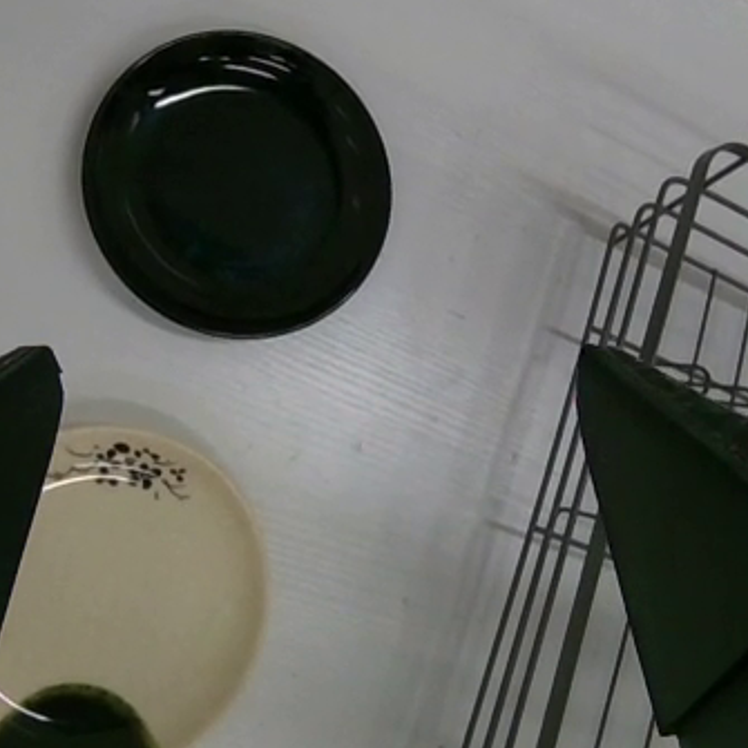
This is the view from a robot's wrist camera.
After exchanging the two side halves of this picture, would the right half contain the part of the cream plate @ (139, 592)?
yes
If this photo were printed as a transparency, would the black plate @ (235, 181) appear on the right or left when viewed face-down?
right
